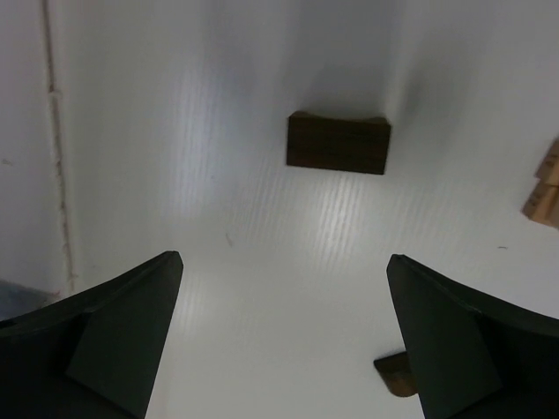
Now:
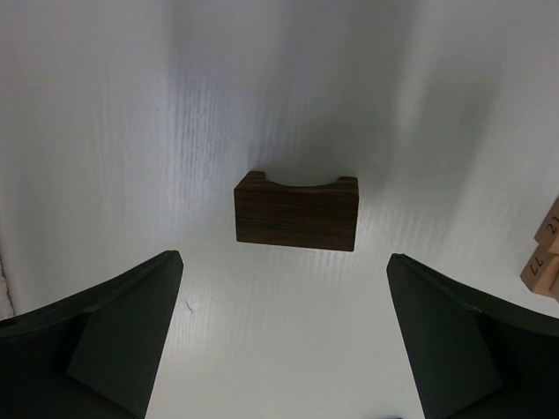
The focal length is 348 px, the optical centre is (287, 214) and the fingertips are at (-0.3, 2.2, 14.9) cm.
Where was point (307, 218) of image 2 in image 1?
[346, 144]
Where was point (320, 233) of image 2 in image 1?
[356, 157]
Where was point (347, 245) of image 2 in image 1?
[379, 169]
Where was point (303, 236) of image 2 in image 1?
[342, 160]
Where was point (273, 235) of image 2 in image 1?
[317, 158]
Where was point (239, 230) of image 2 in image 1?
[289, 155]
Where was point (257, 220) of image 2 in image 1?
[304, 146]
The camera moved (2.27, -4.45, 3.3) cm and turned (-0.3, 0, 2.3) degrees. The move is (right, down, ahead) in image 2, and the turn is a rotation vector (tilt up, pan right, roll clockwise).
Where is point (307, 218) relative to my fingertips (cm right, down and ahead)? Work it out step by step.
Match in image 1: (346, 144)
Lens distortion: small
With the camera's turn undone = (346, 144) rotated by (0.3, 0, -2.3) degrees = (343, 140)
Shift in y = 140 − 218 = -78 px
Pixels from centre = 140 − 214 = -74 px
Depth = (focal length × move down − pixels from centre × move ahead) / shift = (348 × (-4.45) − (-74) × 3.3) / (-78) = (-1548.6 − (-244.2)) / (-78) = -1304.4 / (-78) = 16.7 cm
Right of the camera = (x − centre x) × depth / focal length = (307 − 287) × 16.7 / 348 = 1.0 cm
Down from the camera = (y − centre y) × depth / focal length = (218 − 214) × 16.7 / 348 = 0.2 cm
From the fingertips = (right, down, depth) − fingertips = (1.0, 0.2, 16.7) − (-0.3, 2.2, 14.9) = (1.3, -2.0, 1.8) cm
Between the fingers? no
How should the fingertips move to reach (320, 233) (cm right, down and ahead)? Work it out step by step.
Match in image 1: (356, 157)
Lens distortion: small
With the camera's turn undone = (356, 157) rotated by (0.3, 0, -2.3) degrees = (354, 152)
Shift in y = 152 − 233 = -81 px
Pixels from centre = 152 − 214 = -62 px
Depth = (focal length × move down − pixels from centre × move ahead) / shift = (348 × (-4.45) − (-62) × 3.3) / (-81) = (-1548.6 − (-204.6)) / (-81) = -1344 / (-81) = 16.6 cm
Right of the camera = (x − centre x) × depth / focal length = (320 − 287) × 16.6 / 348 = 1.6 cm
Down from the camera = (y − centre y) × depth / focal length = (233 − 214) × 16.6 / 348 = 0.9 cm
From the fingertips = (right, down, depth) − fingertips = (1.6, 0.9, 16.6) − (-0.3, 2.2, 14.9) = (1.9, -1.3, 1.7) cm
Between the fingers? no
